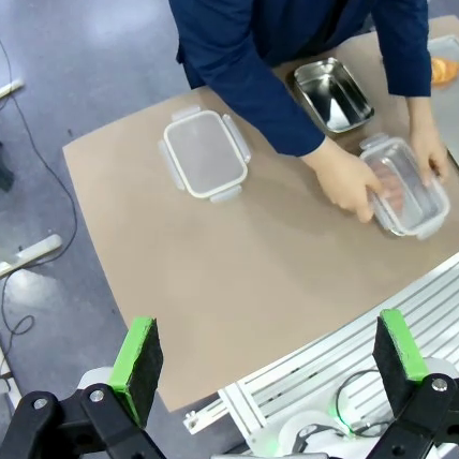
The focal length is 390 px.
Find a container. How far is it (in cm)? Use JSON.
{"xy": [205, 150], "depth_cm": 79.4}
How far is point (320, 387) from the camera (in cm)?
80.3
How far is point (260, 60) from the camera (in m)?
0.637
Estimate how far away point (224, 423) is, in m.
1.434
